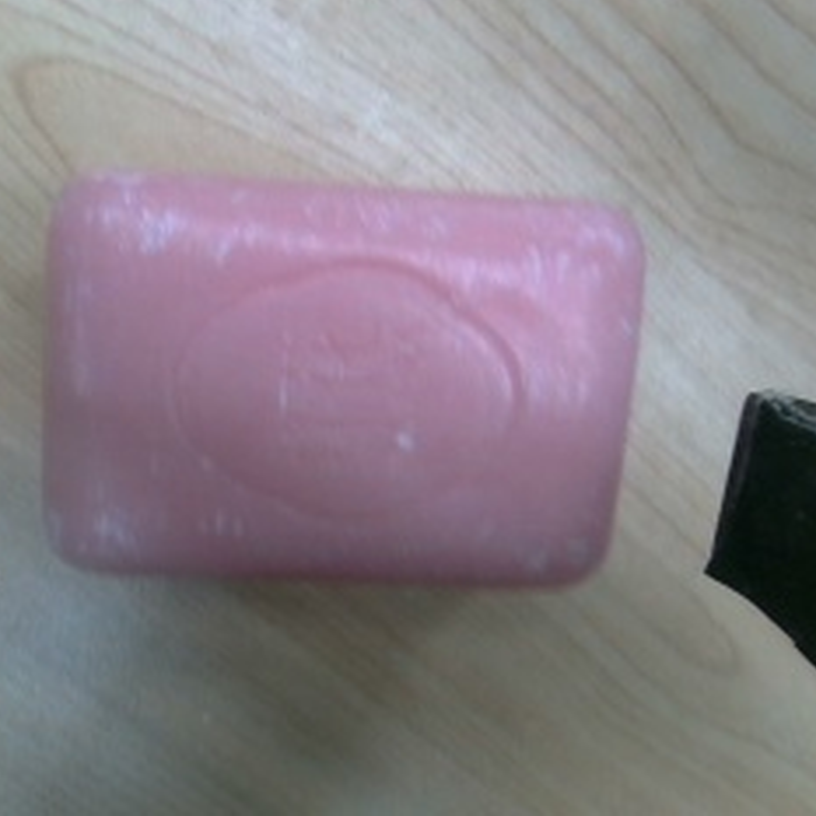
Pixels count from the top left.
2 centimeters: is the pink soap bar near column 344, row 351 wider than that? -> yes
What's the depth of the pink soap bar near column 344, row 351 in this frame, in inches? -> Roughly 3.7 inches.
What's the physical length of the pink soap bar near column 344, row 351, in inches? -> Approximately 2.9 inches.
